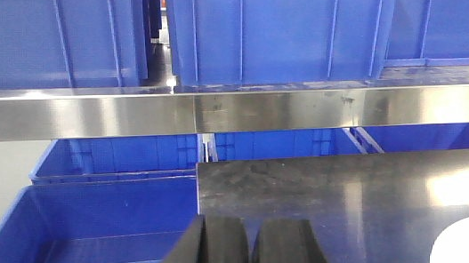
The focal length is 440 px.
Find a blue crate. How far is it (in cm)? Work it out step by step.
Location: (250, 23)
Opposite edges: (168, 21), (391, 21)
Size in the image = 391 - 168 = 223 px
Real size ≈ 31.9 cm
Distance = focal length × real size / size in the image = 440 × 31.9 / 223 = 62.9 cm
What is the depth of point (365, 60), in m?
0.661
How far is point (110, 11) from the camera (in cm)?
57.2
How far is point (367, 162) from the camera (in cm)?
62.6
